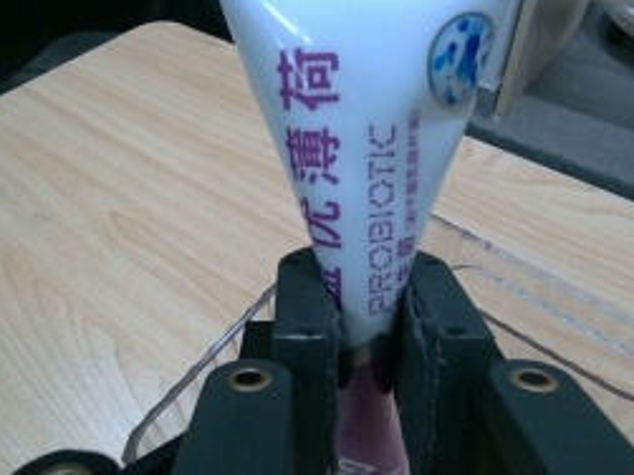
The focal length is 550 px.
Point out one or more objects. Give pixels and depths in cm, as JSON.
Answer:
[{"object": "white tube", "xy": [370, 145], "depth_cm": 7.3}]

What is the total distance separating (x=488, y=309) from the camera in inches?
10.29

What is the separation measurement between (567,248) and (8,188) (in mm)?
317

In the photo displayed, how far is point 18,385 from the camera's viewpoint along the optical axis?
23.4 centimetres

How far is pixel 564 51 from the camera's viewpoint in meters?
1.56

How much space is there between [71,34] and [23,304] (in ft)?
4.61

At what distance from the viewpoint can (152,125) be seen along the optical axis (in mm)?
364

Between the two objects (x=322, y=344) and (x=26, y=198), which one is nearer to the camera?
(x=322, y=344)

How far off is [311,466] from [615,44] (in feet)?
6.00

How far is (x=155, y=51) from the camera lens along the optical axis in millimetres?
433

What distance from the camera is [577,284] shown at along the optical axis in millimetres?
272

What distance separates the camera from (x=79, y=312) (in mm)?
260

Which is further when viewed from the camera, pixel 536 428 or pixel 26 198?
pixel 26 198

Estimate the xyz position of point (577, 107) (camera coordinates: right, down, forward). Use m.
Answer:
(0.647, -0.323, 1.381)

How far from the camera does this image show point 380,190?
0.08 m

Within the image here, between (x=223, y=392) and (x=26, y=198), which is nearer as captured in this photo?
(x=223, y=392)

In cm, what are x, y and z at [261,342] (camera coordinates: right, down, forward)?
(-0.9, 1.7, 8.7)

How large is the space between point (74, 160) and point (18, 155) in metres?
0.04
